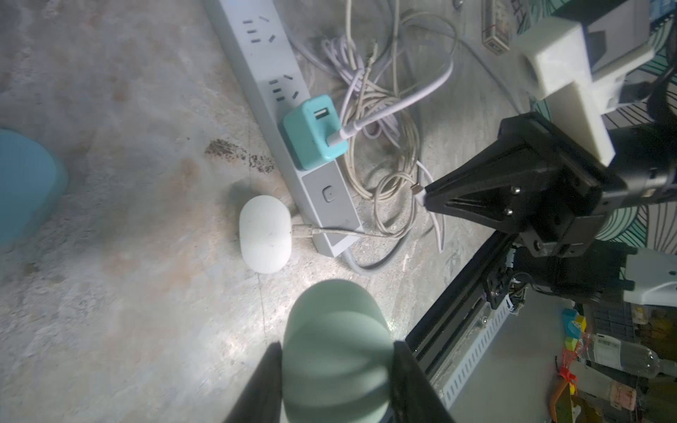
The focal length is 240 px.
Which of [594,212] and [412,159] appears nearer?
[594,212]

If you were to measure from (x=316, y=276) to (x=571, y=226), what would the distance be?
205 millimetres

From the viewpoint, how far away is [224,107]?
20.0 centimetres

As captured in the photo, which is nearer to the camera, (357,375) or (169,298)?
(357,375)

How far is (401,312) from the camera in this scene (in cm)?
31.0

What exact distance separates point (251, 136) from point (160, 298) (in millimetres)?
141

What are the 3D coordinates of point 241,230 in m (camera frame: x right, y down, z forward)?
(-0.071, 0.011, 0.184)

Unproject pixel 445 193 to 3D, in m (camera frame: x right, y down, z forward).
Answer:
(0.093, -0.017, 0.198)

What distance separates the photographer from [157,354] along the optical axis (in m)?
0.177

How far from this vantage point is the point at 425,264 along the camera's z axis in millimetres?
335

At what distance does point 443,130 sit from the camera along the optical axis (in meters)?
0.357

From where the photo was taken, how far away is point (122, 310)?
0.546ft

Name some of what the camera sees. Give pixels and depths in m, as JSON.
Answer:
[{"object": "pale green bluetooth headset case", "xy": [334, 330], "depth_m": 0.080}, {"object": "white case", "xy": [265, 234], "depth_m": 0.184}]

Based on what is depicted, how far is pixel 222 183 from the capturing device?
20.0cm

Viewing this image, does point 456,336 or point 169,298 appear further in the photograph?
point 456,336

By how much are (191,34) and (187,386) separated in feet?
0.857

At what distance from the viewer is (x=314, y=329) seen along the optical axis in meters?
0.080

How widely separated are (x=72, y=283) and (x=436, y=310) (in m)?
0.387
